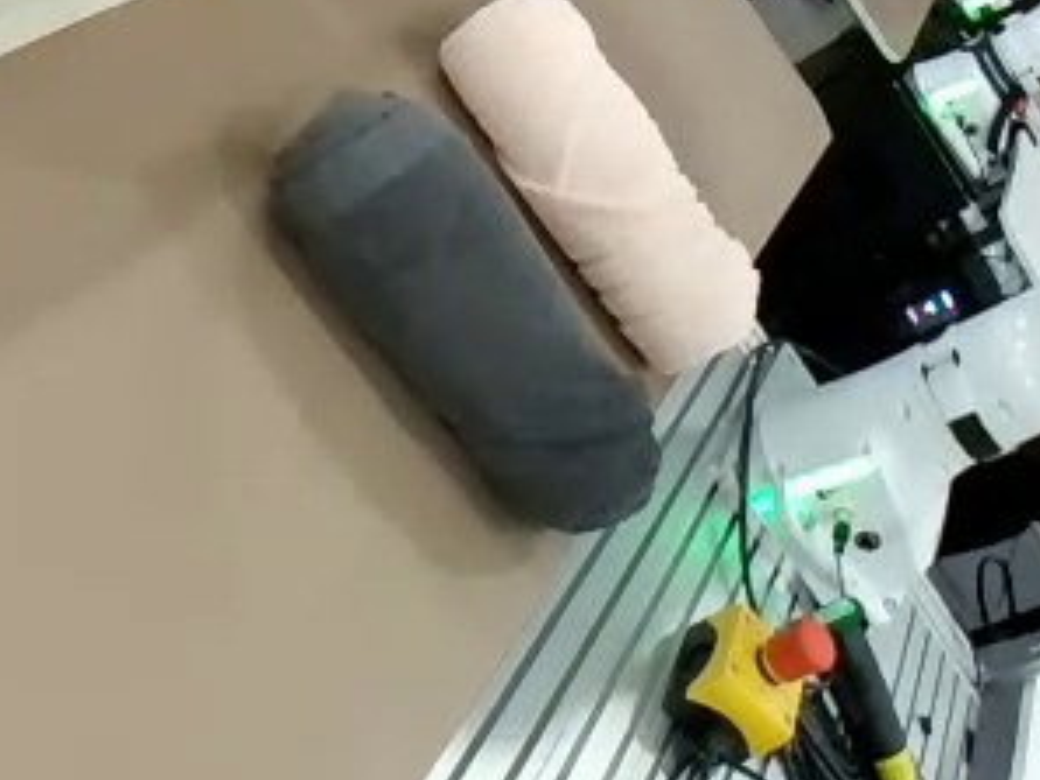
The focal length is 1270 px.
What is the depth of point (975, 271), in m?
2.127
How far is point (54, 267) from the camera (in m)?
0.411
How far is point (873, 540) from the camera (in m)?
1.049
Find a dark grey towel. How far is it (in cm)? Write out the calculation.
Pixel: (393, 211)
Edges: (315, 119), (638, 506)
Size in the image = sqrt((638 - 315)^2 + (506 - 119)^2) = 504 px
Actual size: about 20.6 cm
Depth = focal length * actual size / size in the image = 1270 * 20.6 / 504 = 51.9 cm
